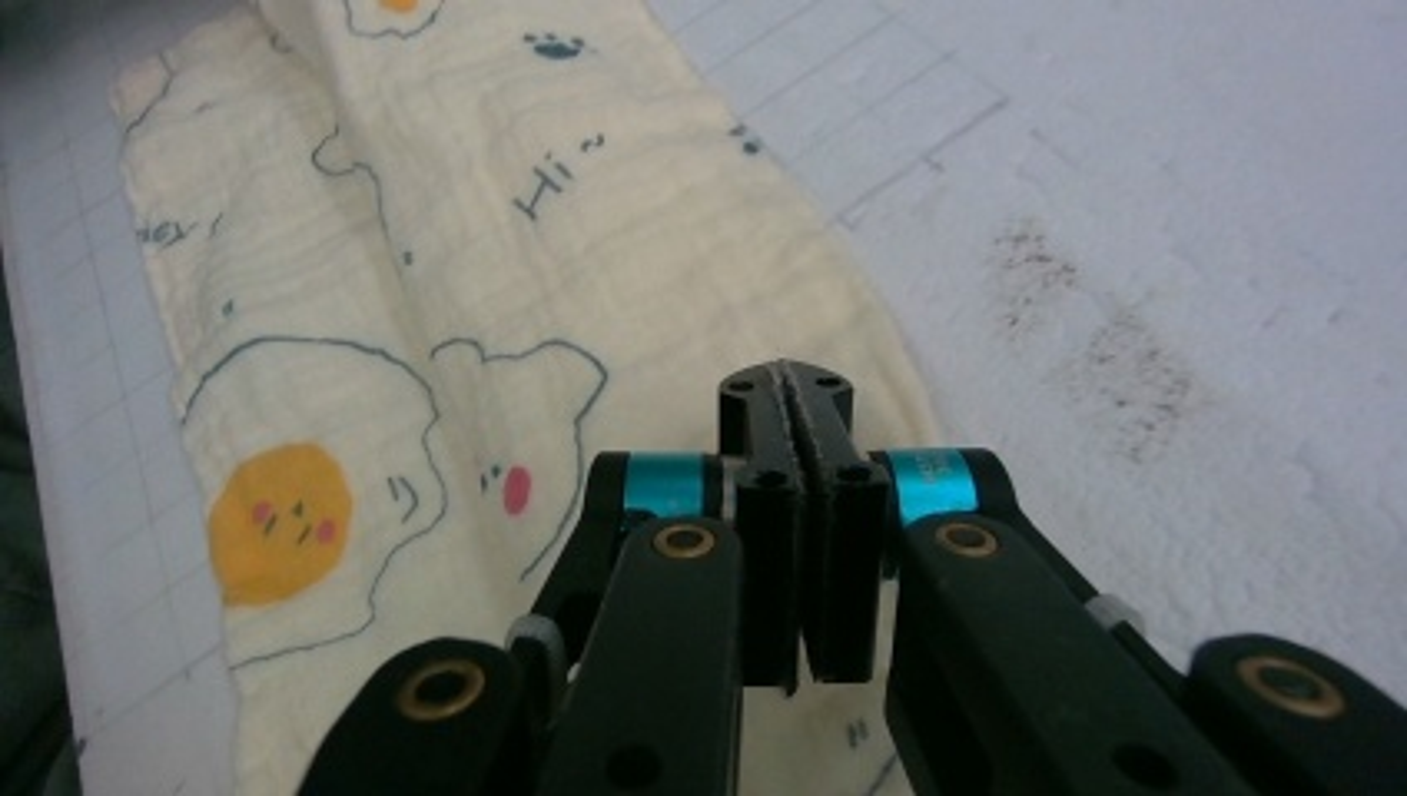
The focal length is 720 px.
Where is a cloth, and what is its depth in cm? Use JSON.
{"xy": [486, 240], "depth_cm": 16.1}
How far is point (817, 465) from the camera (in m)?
0.081
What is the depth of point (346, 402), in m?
0.165
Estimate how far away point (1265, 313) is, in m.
0.129
